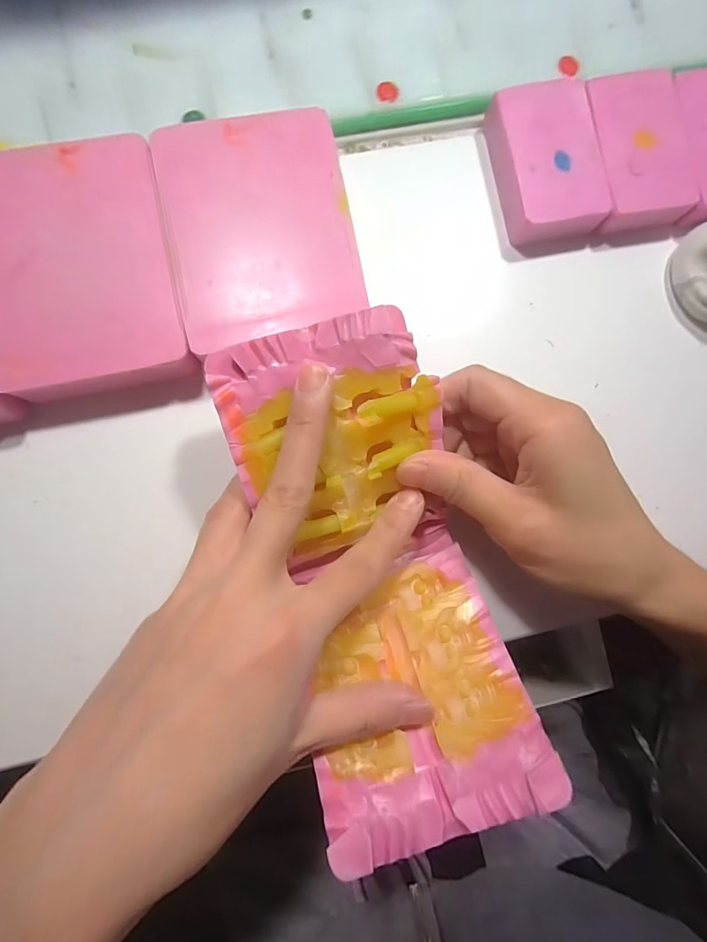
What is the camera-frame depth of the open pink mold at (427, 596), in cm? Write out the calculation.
Edges: (281, 332), (457, 837)
Physical size across the line of sight ≈ 21.0 cm
Size in pixels = √((457 − 281)² + (837 − 332)²) = 535 px
Focal length ≈ 450 px
Distance from the camera = focal length × physical size / size in pixels = 450 × 21.0 / 535 = 17.7 cm
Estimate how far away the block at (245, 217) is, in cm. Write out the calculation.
Edges: (234, 117), (278, 333)
Physical size across the line of sight ≈ 9.9 cm
Size in pixels = √((278 − 234)² + (333 − 117)²) = 220 px
Distance from the camera = focal length × physical size / size in pixels = 450 × 9.9 / 220 = 20.2 cm
